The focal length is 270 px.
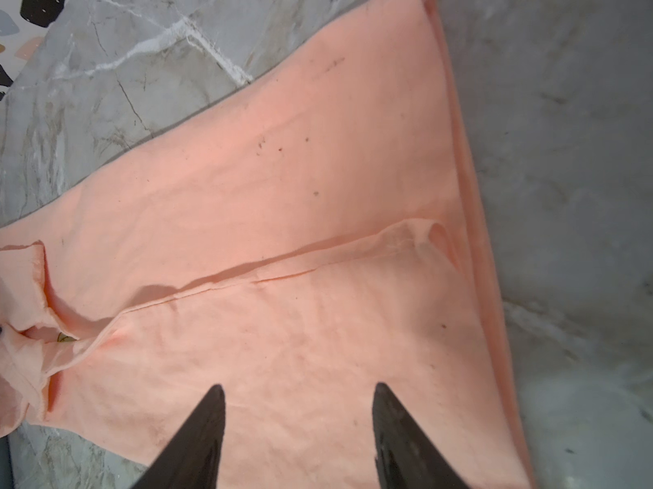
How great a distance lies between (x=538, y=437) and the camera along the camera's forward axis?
11.1cm

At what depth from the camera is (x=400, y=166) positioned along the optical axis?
0.403ft

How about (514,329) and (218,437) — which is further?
(514,329)

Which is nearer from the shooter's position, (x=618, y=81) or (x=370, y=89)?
(x=618, y=81)

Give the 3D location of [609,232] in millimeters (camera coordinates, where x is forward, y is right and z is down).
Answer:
(100, 91, -4)

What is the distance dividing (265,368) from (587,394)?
13.6cm

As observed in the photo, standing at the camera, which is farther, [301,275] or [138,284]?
[138,284]

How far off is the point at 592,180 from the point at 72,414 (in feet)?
1.419

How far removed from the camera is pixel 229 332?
0.163 meters

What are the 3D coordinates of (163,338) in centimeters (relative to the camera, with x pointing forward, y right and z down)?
(18.7, -11.7, 6.3)

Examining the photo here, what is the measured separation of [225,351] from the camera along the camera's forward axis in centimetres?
16.7

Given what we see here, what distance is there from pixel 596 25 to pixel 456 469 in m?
0.158

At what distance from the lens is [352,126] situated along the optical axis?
130mm

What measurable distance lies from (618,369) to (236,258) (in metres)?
0.165

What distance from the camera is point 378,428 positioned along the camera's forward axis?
0.090 m

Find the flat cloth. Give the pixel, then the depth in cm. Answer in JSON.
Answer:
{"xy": [295, 212], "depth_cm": 14.5}

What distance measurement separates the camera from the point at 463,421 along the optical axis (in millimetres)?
117

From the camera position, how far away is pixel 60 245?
0.865ft
